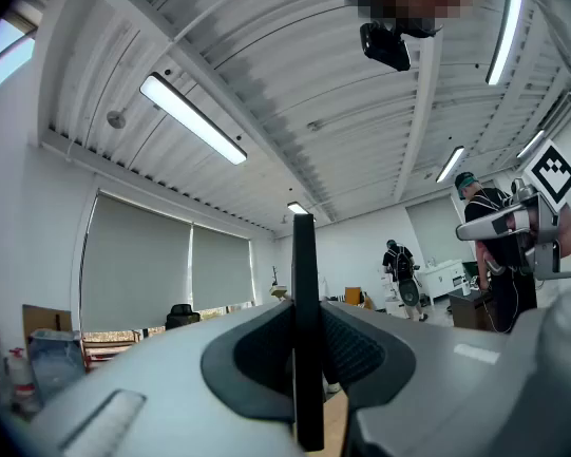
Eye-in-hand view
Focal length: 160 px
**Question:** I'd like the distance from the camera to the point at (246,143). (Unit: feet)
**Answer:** Approximately 5.8 feet

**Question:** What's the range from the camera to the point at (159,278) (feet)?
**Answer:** Approximately 6.7 feet

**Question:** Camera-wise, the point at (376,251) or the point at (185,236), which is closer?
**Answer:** The point at (185,236)

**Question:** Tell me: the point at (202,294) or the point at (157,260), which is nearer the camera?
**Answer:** The point at (157,260)

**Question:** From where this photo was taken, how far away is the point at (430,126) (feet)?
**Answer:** Approximately 4.9 feet

